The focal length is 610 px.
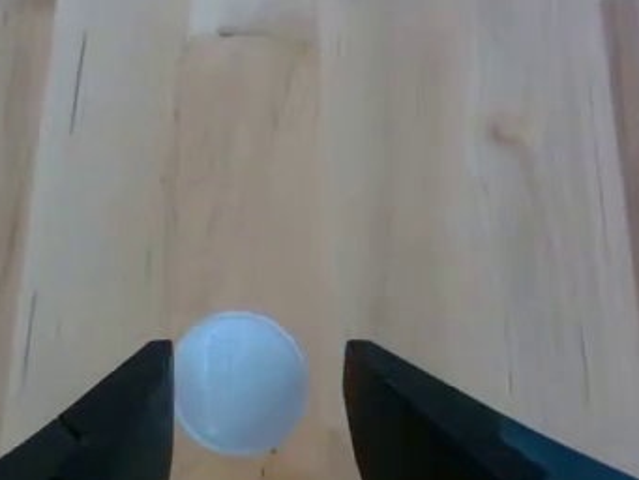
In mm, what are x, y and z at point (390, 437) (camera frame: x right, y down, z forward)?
(10, 29, 91)

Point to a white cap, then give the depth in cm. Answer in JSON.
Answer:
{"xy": [242, 383], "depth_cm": 11.0}

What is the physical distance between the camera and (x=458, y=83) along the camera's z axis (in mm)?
199

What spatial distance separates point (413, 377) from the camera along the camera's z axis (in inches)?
3.64

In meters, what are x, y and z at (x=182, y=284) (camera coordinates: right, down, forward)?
(-0.040, 0.013, 0.174)

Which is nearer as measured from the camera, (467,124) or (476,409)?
(476,409)

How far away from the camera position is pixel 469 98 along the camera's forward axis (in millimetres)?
198

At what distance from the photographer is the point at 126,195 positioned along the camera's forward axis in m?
0.181

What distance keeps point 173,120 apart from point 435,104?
0.082 metres

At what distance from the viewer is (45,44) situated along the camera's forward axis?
194 mm

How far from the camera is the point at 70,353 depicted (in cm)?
16.5

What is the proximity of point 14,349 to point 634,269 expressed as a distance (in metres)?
0.179

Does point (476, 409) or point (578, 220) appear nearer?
point (476, 409)

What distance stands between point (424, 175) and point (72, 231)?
0.353ft

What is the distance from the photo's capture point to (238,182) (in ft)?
0.606

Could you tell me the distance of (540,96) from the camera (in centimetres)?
20.0

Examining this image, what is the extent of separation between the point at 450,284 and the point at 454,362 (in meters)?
0.022

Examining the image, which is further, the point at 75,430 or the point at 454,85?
the point at 454,85
